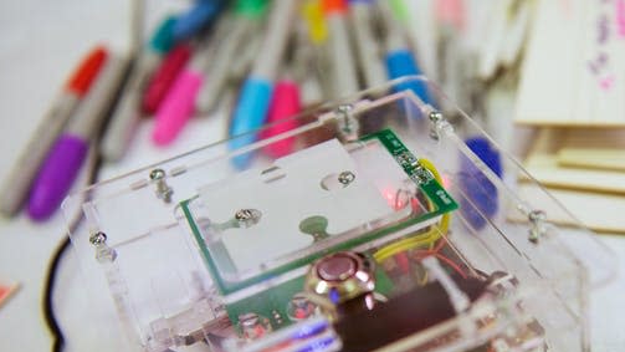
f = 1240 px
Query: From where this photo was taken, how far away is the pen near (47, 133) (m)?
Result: About 0.664 metres from the camera.
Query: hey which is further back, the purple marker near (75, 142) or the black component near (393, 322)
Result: The purple marker.
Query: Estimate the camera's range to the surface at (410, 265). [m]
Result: Roughly 0.518 metres from the viewpoint.
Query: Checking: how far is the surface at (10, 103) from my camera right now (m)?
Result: Depth: 0.712 metres.
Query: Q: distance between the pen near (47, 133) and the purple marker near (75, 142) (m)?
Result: Straight line: 0.019 metres.
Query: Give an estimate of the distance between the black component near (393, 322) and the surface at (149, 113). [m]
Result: Looks like 0.275 metres.
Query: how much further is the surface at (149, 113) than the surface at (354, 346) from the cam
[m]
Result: by 0.211 metres
